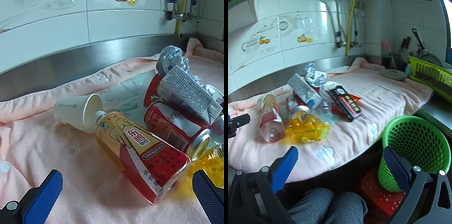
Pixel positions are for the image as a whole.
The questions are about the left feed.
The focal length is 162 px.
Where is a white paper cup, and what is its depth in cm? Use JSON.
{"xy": [79, 111], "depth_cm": 27.0}
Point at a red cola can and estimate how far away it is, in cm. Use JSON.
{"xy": [176, 127], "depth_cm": 23.7}
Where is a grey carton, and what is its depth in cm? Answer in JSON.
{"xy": [189, 90], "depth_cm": 23.8}
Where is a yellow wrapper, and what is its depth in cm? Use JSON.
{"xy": [223, 163], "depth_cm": 19.7}
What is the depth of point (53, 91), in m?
0.399
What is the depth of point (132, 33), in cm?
52.6
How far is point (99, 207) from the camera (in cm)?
19.2
